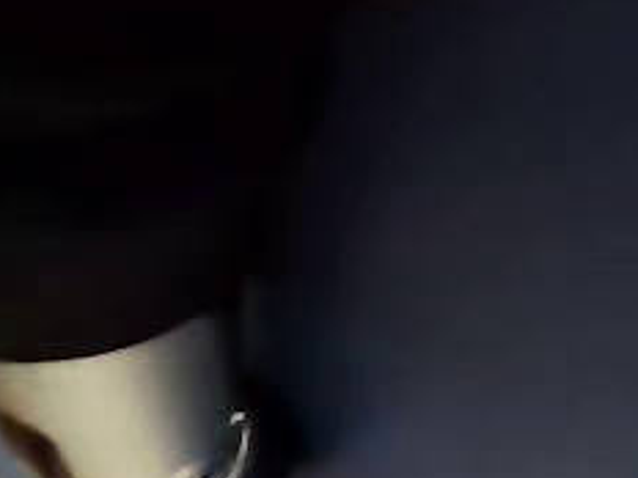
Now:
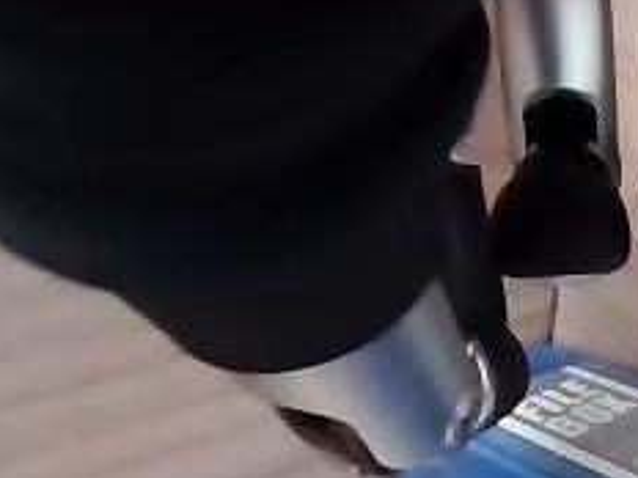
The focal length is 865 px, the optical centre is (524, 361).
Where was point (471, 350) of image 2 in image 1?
on the gripper
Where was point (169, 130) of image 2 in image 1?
on the gripper
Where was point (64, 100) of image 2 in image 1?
on the gripper
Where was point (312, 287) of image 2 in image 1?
on the gripper
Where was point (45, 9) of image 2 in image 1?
on the gripper
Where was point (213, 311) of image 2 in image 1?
on the gripper
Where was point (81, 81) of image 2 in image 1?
on the gripper
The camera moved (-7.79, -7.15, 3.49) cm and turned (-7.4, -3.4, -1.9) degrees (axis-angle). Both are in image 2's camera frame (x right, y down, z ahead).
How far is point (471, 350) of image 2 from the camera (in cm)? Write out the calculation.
In image 1: it moves with the camera, so can't triangulate
Depth by eye ~ 10.5 cm
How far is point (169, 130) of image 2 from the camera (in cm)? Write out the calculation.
In image 1: it moves with the camera, so can't triangulate
Depth by eye ~ 5.8 cm
